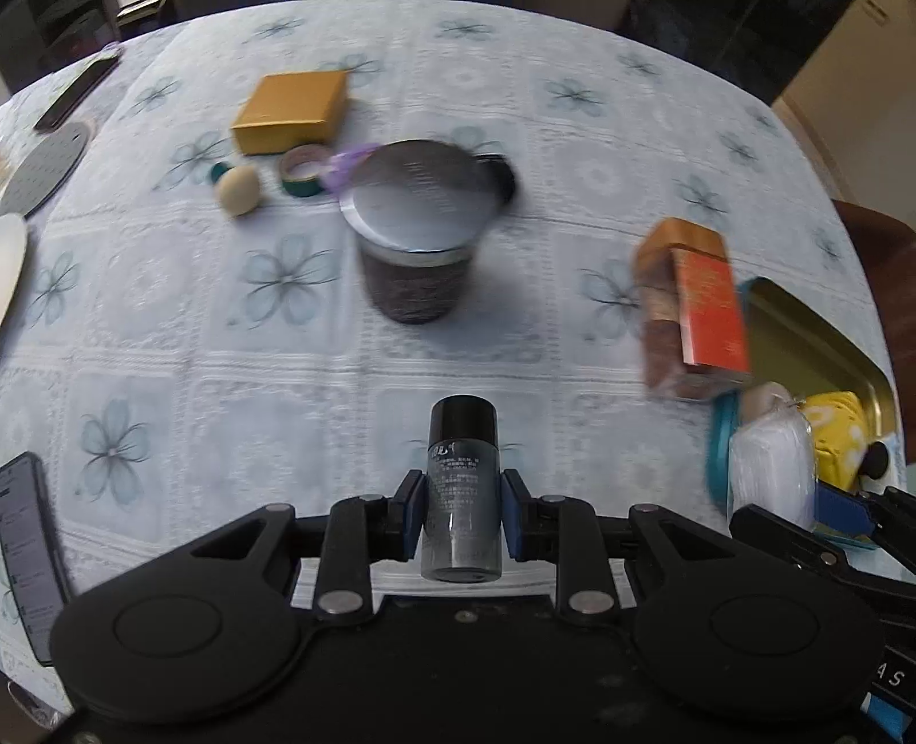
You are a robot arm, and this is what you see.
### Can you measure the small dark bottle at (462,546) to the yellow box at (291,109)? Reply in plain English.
Straight-line distance, the small dark bottle at (462,546) to the yellow box at (291,109): 34.5 cm.

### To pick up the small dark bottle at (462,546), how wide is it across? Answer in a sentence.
The estimated width of the small dark bottle at (462,546) is 2.3 cm.

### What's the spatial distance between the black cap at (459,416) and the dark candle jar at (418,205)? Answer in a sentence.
The real-world distance between the black cap at (459,416) and the dark candle jar at (418,205) is approximately 11.1 cm.

